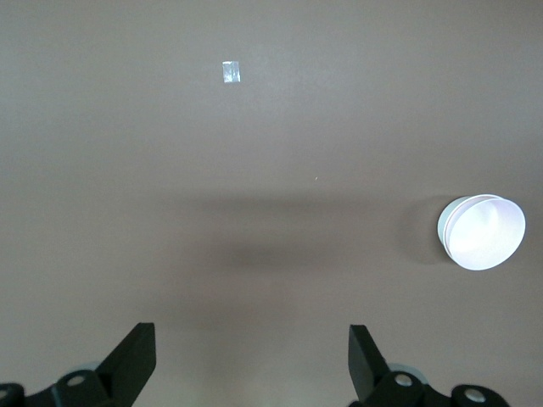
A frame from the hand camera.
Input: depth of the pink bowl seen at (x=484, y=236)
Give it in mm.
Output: About 543 millimeters
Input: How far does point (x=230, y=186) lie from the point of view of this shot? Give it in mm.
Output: About 537 millimeters
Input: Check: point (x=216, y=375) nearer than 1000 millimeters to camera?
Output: Yes
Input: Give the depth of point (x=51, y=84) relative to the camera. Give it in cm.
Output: About 50.0 centimeters
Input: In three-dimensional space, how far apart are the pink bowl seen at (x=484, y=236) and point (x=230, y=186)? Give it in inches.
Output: About 16.9 inches
